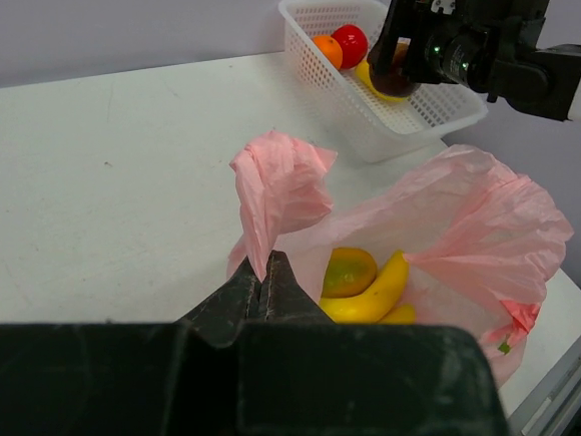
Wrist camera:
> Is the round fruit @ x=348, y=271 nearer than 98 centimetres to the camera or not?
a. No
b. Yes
b.
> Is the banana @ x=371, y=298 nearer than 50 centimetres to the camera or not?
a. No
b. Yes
b.
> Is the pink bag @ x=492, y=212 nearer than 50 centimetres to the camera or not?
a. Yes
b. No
a.
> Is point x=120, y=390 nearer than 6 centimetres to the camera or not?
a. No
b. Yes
b.
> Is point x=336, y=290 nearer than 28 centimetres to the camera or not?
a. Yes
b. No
b.
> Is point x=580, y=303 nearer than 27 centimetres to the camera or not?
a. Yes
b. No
b.
